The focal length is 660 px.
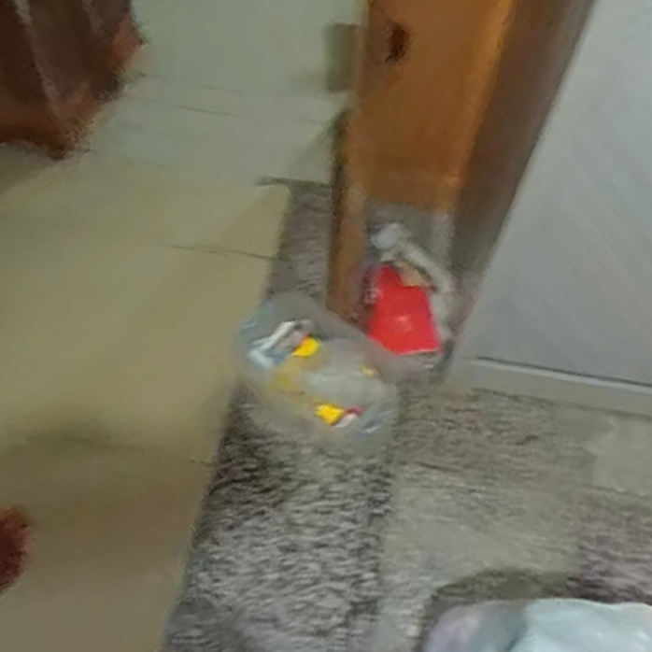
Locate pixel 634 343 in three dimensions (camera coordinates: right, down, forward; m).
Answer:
(0.654, 0.037, 1.391)

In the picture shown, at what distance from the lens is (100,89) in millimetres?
2215

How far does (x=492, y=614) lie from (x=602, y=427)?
772mm

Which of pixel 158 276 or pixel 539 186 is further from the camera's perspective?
pixel 158 276

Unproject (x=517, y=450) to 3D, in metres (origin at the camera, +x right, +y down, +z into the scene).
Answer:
(0.434, 0.284, 1.493)

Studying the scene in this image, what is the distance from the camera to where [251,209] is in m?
1.95

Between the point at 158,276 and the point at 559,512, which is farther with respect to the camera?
the point at 158,276

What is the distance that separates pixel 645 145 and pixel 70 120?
187.8cm

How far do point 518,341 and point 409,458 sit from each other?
354mm

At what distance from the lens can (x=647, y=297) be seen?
1.31m

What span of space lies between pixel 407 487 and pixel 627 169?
0.78 meters

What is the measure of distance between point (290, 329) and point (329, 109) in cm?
95.1

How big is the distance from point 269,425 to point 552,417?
66.5 cm

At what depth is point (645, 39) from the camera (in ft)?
2.75

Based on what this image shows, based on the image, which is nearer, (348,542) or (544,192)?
(544,192)

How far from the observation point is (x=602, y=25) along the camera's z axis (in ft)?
2.71

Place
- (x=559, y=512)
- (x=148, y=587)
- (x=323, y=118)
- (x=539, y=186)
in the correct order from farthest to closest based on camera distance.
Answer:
(x=323, y=118) > (x=559, y=512) > (x=148, y=587) > (x=539, y=186)

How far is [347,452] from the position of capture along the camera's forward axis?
1454 mm

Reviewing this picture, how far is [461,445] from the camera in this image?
1.51m

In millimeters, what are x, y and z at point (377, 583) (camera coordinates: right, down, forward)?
(105, 522, 1331)

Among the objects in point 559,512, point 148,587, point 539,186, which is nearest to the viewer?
point 539,186

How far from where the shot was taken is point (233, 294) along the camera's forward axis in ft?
6.25

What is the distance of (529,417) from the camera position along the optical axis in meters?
1.54
